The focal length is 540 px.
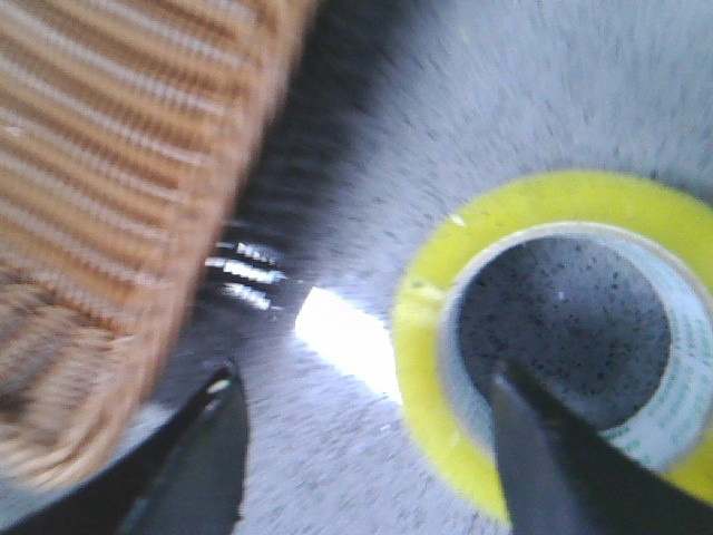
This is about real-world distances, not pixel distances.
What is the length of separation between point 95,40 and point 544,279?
0.231 m

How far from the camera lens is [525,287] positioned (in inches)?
8.68

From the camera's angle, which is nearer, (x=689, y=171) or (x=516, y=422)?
(x=516, y=422)

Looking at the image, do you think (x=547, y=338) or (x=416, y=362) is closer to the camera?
(x=416, y=362)

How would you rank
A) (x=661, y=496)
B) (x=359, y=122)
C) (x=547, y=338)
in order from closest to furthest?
1. (x=661, y=496)
2. (x=547, y=338)
3. (x=359, y=122)

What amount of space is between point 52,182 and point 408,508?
0.224m

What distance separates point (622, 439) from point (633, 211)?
90 millimetres

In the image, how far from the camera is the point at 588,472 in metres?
0.076

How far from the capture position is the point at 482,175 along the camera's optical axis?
8.88 inches

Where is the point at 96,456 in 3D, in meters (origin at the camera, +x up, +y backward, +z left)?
(-0.072, -0.198, 0.095)

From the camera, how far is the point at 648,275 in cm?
20.6

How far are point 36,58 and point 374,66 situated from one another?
0.168 metres

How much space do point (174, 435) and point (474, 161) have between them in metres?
0.175

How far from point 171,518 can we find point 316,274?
18.0 cm

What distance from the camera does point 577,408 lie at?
0.211 m

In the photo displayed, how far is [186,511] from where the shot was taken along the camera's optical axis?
6.7 cm

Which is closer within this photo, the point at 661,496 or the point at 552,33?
the point at 661,496

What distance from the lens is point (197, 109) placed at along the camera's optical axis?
0.245m

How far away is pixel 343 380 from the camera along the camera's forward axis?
24.1cm

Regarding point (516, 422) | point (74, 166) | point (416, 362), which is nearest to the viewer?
point (516, 422)

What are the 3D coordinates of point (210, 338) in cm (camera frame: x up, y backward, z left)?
(-3.9, -25.9, 7.1)

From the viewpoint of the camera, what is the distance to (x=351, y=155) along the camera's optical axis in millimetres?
240

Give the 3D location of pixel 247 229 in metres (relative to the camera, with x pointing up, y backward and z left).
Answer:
(0.013, -0.253, 0.053)
